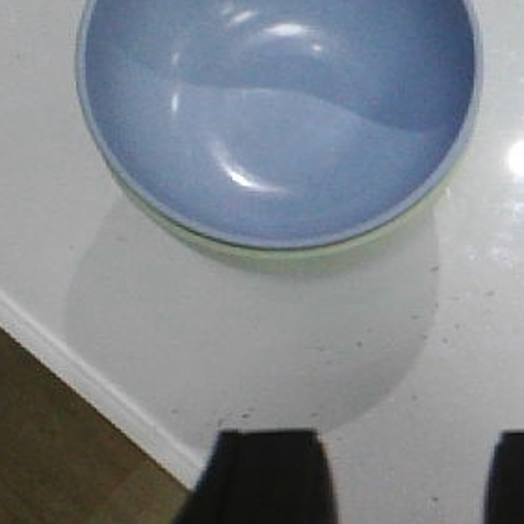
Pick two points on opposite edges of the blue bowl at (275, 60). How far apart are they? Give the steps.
Real span ≈ 13.4 cm
Edges: (78, 65), (476, 65)
Span in pixels = 476 - 78 = 398 px
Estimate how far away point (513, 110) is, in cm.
38.9
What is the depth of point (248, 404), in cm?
33.2
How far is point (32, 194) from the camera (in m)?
0.37
